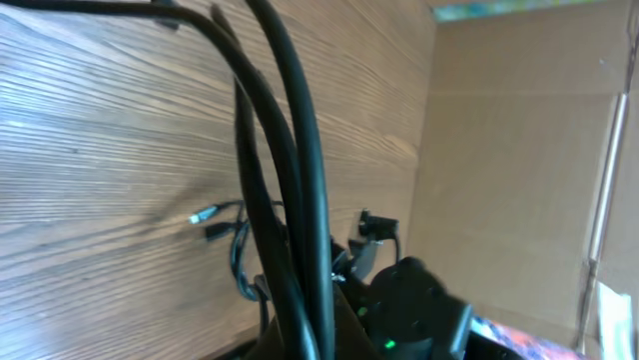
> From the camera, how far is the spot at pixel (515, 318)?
83.1 cm
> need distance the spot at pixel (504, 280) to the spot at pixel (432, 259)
19.0 cm
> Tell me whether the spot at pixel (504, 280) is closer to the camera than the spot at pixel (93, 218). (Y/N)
N
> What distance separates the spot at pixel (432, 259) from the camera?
95.6 cm
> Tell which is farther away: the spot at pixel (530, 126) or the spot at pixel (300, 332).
The spot at pixel (530, 126)
